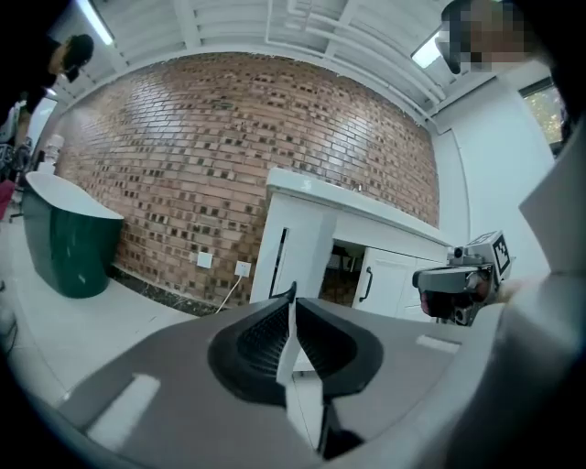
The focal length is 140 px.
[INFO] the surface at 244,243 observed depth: 800mm
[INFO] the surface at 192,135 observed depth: 722mm
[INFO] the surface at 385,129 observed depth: 1036mm
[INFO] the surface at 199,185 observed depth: 745mm
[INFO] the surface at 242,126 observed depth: 788mm
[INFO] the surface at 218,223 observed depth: 772mm
